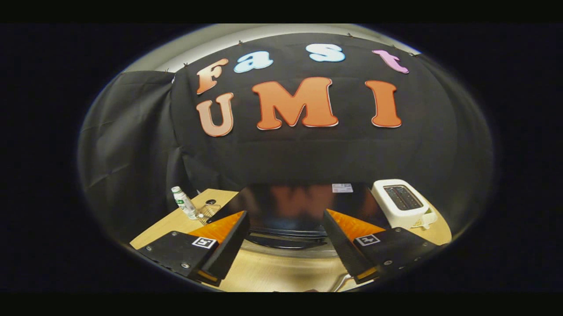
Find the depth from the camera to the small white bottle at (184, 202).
17.6 inches.
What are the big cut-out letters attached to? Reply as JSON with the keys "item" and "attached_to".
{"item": "cut-out letters", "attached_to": "black cloth backdrop"}
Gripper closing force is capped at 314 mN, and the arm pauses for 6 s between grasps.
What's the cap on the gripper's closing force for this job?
314 mN
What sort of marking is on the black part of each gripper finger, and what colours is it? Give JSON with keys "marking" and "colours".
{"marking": "square fiducial-style tag", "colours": ["black", "white"]}
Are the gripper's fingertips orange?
Yes, they're orange.
